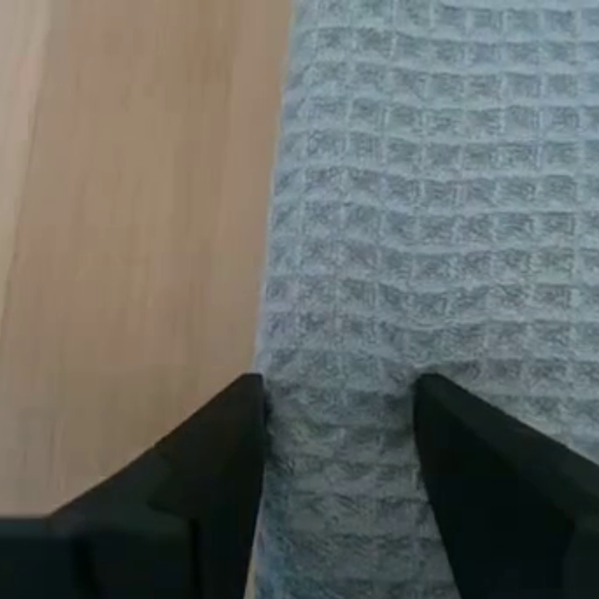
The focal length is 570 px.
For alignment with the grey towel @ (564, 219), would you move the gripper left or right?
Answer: right
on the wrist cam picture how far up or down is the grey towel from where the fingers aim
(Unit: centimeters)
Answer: up by 3.5 centimetres
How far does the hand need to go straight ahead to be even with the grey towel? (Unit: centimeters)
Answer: 1.2 centimetres
